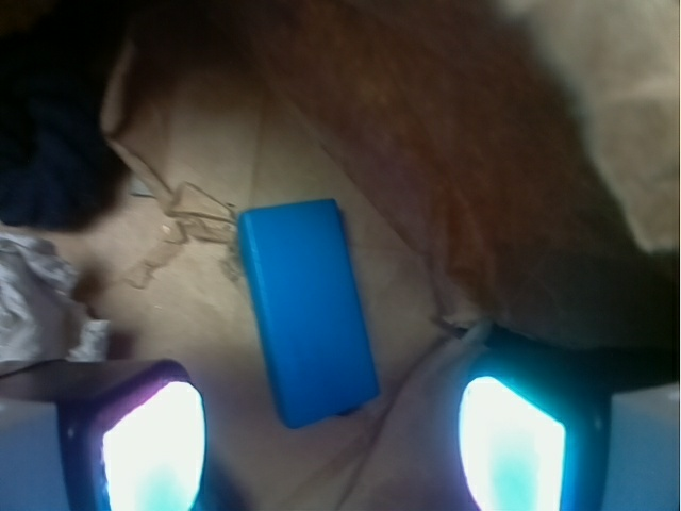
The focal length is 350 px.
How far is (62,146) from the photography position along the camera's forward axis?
8.9cm

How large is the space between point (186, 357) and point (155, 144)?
0.228ft

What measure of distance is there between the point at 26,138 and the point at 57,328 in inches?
2.06

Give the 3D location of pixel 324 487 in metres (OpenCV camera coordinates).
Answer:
(0.000, 0.076, 0.114)

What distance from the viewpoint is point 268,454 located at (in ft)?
0.367

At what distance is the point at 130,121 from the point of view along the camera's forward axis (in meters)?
0.106

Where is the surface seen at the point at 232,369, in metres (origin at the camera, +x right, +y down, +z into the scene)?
(-0.029, 0.035, 0.113)

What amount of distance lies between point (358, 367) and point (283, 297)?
3.0 centimetres

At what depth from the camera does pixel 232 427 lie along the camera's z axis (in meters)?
0.111

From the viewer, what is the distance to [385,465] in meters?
0.116

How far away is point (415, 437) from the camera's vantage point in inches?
4.59

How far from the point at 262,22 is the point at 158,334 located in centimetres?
10.7

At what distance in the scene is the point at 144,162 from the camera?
0.110 metres

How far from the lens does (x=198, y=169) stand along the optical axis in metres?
0.115

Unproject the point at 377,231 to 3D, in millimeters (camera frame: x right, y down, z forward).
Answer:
(19, -10, 122)

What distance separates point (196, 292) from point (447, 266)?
0.083 metres

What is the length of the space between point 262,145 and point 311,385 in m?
0.080

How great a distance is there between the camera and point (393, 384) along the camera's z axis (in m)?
0.118
